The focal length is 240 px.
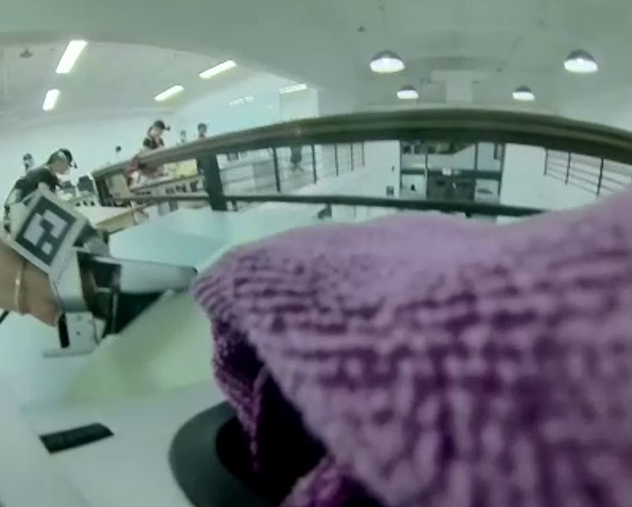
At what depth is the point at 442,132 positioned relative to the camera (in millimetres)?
481

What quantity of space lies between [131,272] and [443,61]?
20.733 ft

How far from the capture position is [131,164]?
1.036m

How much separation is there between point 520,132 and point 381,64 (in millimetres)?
3849

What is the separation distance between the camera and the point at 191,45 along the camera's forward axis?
195.2 centimetres

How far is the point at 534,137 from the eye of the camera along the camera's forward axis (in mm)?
388

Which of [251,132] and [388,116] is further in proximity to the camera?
[251,132]

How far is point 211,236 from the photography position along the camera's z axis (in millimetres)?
606

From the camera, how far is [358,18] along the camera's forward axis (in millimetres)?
2813

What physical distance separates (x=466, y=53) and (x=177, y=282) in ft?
19.981

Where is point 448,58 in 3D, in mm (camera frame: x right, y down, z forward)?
(2791, -4128, 3766)

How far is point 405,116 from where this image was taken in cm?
49.6

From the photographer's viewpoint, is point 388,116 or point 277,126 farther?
point 277,126

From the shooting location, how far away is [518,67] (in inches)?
130.23

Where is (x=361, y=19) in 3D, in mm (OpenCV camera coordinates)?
(698, -3751, 2853)

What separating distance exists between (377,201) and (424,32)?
4810 millimetres
